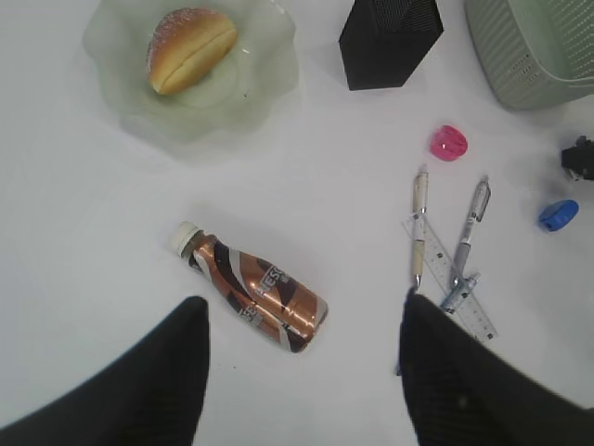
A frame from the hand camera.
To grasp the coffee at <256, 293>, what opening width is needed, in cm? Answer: 5.1
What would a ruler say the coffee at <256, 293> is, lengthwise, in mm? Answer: 161
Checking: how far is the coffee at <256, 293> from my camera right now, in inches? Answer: 16.4
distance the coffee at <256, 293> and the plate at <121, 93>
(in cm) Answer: 24.5
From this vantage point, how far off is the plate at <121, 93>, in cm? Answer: 46.7
